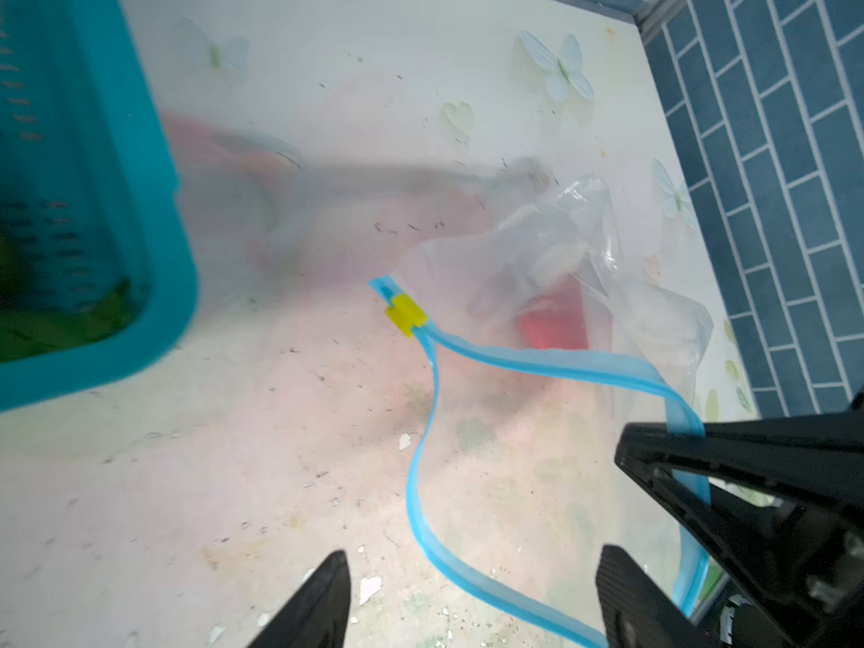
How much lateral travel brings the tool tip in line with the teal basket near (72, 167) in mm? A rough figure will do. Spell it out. left: two hundred twenty-one millimetres
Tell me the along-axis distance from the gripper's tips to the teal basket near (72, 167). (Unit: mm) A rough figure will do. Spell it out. one hundred sixty-seven millimetres
